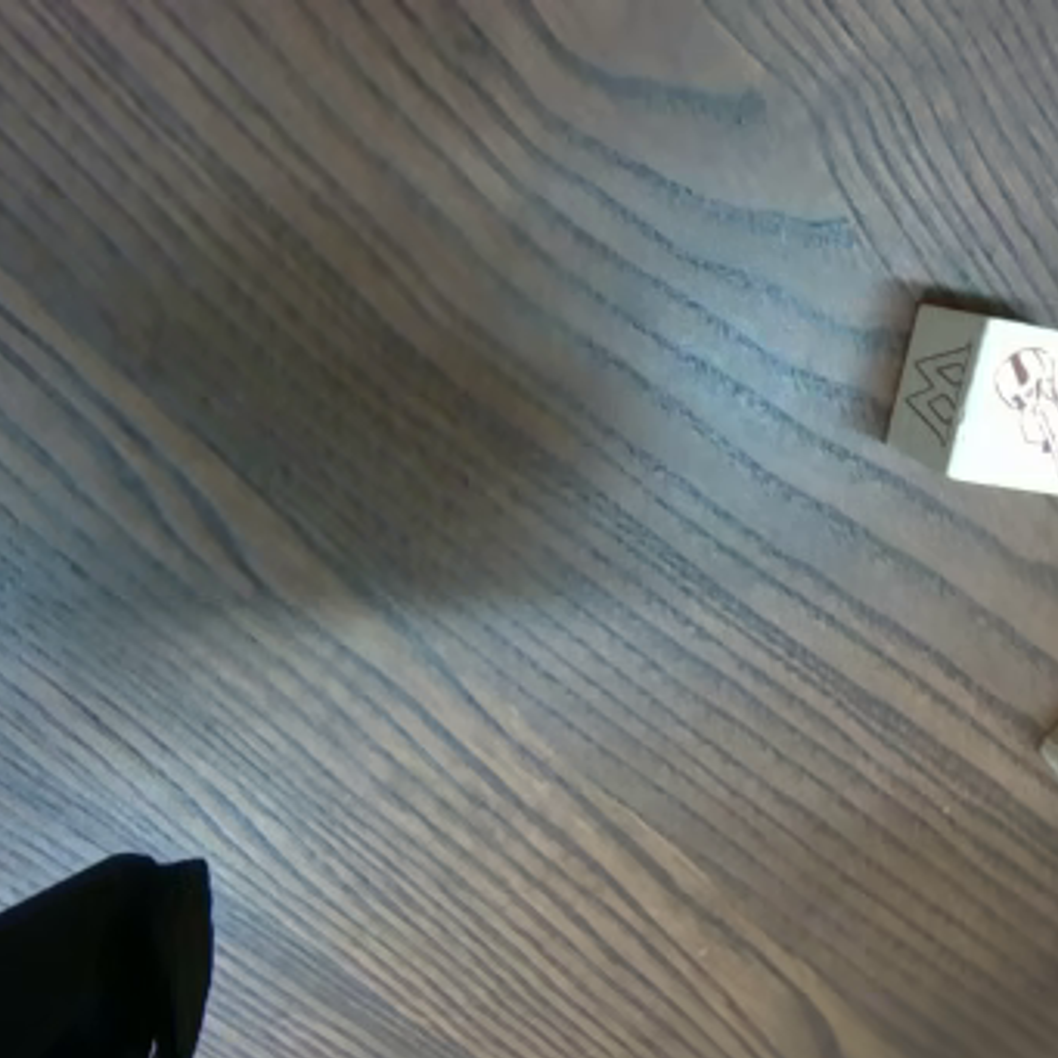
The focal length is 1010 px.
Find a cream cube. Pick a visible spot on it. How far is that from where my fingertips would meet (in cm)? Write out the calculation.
Where the fingertips would meet: at (660, 916), depth ≈ 9.5 cm
Cream cube: at (1000, 401), depth ≈ 19.0 cm
Forward = object depth − fingertip depth = 19.0 − 9.5 = 9.5 cm
Right of the fingertips ≈ 6.3 cm
Down from the fingertips ≈ -6.4 cm
Straight-line distance = √(forward² + right² + down²) = √(9.5² + 6.3² + (-6.4)²) = 13.1 cm
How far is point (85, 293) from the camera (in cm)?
17.6
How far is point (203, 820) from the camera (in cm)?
21.1
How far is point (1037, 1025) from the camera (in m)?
0.288
